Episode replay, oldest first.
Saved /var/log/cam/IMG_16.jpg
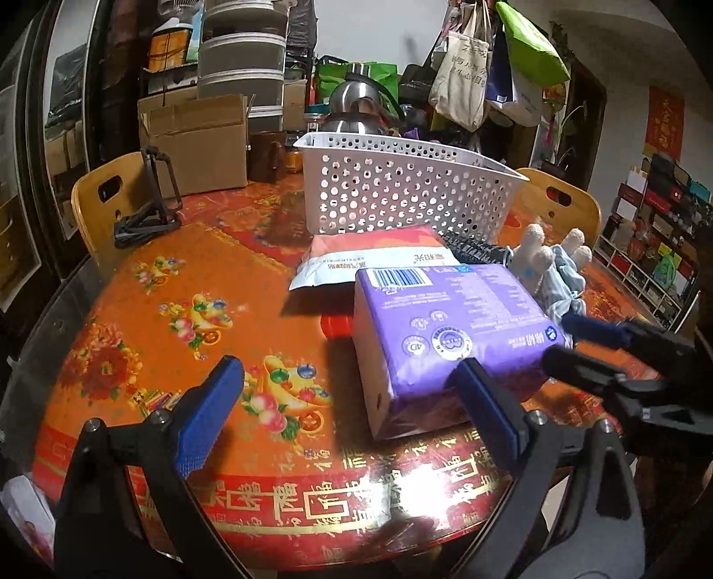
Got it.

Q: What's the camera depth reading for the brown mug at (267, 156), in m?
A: About 0.527 m.
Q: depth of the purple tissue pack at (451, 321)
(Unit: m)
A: Close to 0.134 m.
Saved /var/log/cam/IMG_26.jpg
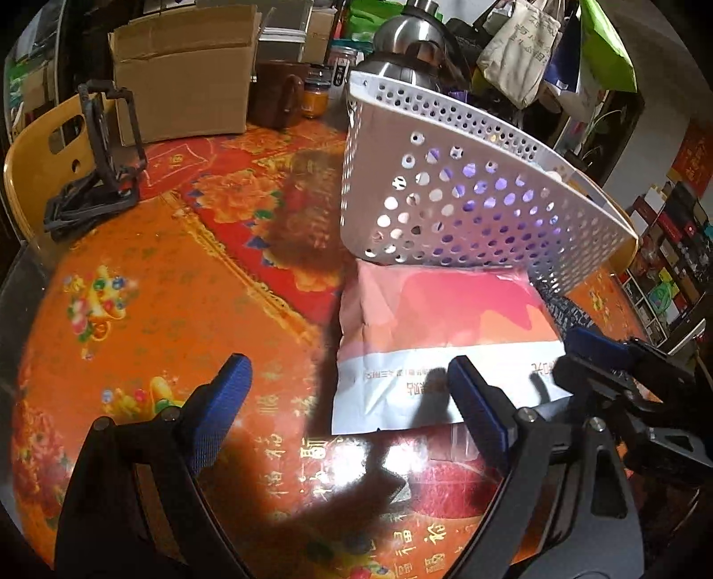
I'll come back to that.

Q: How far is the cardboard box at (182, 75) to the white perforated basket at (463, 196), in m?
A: Looks like 0.373 m.
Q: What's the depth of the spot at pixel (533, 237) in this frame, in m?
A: Somewhere near 0.167 m.
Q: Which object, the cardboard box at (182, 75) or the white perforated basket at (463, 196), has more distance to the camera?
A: The cardboard box is more distant.
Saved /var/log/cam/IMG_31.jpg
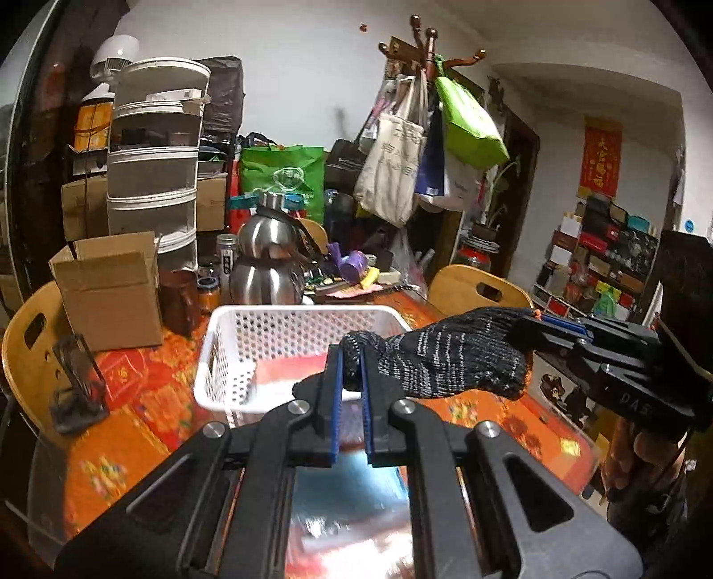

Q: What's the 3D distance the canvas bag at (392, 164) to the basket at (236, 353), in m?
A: Roughly 0.804 m.
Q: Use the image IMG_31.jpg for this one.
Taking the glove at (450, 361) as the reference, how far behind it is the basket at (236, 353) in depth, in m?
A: Around 0.284 m, I think.
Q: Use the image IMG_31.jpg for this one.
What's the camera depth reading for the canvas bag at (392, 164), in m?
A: About 0.913 m from the camera.
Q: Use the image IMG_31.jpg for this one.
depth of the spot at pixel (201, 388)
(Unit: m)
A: The depth is 0.248 m.
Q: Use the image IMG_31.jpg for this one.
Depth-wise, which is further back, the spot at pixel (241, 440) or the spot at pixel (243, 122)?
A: The more distant is the spot at pixel (243, 122).
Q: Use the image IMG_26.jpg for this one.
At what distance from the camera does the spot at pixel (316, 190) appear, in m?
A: 0.274 m or so.
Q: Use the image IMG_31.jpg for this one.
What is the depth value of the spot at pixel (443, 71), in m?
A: I'd estimate 0.810 m.
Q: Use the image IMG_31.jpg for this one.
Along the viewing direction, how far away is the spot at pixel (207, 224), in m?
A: Roughly 0.937 m.
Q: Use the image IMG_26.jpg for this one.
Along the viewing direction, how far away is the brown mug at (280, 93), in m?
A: 0.330 m.
